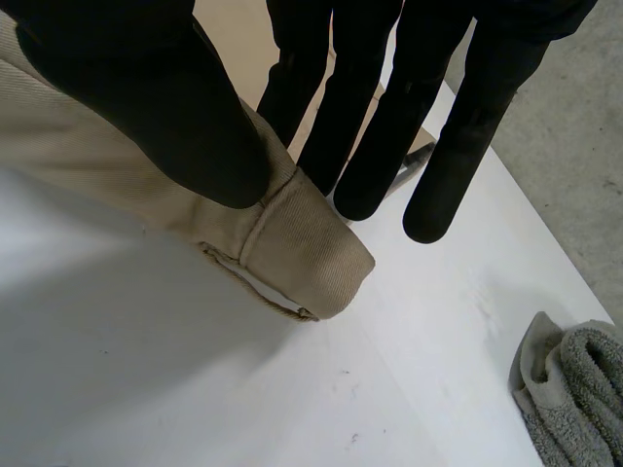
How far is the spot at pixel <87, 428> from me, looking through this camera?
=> 14 cm
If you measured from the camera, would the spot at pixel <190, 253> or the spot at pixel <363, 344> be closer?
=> The spot at pixel <190, 253>
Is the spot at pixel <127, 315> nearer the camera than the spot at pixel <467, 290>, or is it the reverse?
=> The spot at pixel <127, 315>
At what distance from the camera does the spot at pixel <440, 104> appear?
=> 59 cm
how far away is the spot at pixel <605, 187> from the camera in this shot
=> 59 cm
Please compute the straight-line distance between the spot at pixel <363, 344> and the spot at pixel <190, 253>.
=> 12 cm
